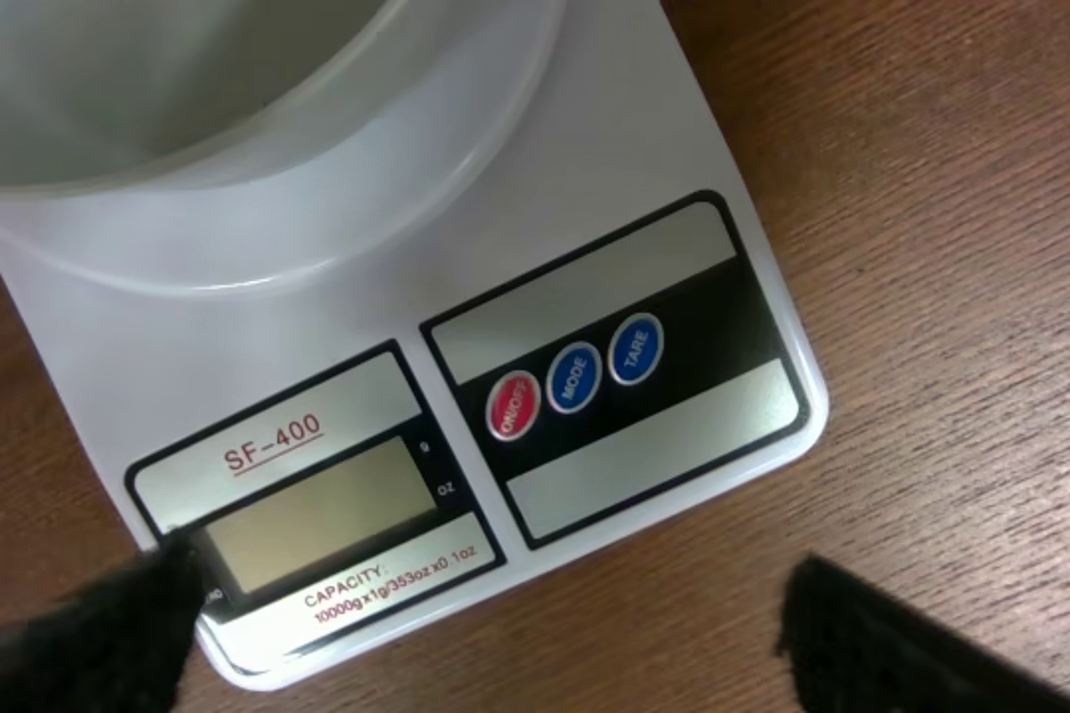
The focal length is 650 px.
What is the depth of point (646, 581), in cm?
15.7
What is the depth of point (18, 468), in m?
0.165
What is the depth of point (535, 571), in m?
0.144
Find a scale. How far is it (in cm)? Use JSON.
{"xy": [427, 355], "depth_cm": 13.7}
